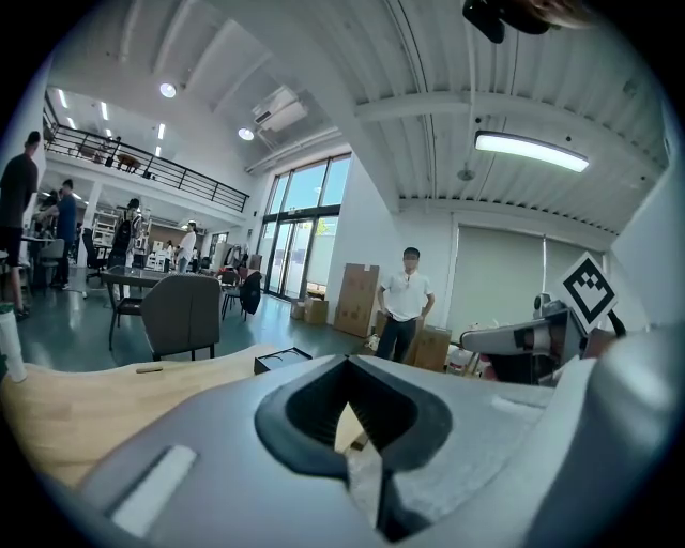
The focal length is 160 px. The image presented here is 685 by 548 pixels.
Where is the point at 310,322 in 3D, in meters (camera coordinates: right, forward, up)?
(-0.616, 2.873, -0.879)

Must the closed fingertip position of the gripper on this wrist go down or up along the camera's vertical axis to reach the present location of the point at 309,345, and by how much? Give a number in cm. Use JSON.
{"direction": "down", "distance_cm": 88.3}

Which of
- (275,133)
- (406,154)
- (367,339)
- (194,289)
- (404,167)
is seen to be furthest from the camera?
(275,133)

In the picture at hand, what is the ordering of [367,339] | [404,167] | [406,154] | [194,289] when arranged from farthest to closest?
1. [367,339]
2. [404,167]
3. [406,154]
4. [194,289]

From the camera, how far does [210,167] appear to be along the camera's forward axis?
3884 mm

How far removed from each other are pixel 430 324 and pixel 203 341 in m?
2.77

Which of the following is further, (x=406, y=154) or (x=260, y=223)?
(x=260, y=223)

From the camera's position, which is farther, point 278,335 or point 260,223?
point 260,223

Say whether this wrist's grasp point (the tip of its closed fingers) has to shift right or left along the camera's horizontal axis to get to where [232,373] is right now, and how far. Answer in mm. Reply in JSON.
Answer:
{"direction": "left", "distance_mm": 494}

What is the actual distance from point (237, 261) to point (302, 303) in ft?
10.24

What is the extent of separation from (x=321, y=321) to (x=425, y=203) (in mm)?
2880

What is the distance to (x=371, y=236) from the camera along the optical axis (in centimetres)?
296.7

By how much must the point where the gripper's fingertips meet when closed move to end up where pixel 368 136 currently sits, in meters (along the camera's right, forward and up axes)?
(0.232, 1.192, 1.429)

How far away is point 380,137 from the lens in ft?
4.72

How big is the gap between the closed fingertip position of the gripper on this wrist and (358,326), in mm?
2695

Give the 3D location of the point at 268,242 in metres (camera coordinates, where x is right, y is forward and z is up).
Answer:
(-2.441, 4.839, 1.047)

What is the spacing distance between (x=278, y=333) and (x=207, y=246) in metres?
6.13

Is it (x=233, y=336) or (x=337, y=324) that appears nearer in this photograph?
(x=233, y=336)

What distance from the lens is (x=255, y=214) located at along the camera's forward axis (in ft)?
16.36

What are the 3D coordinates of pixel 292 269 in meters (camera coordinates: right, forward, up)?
(-1.407, 4.278, 0.160)

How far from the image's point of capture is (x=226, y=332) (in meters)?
1.76

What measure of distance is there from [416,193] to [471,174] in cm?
124.1

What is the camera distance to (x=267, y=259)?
475.7 cm

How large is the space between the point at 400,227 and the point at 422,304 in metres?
1.66

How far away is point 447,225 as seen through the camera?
2.38m

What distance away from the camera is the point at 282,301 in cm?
414.0

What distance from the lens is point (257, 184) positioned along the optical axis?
206.24 inches
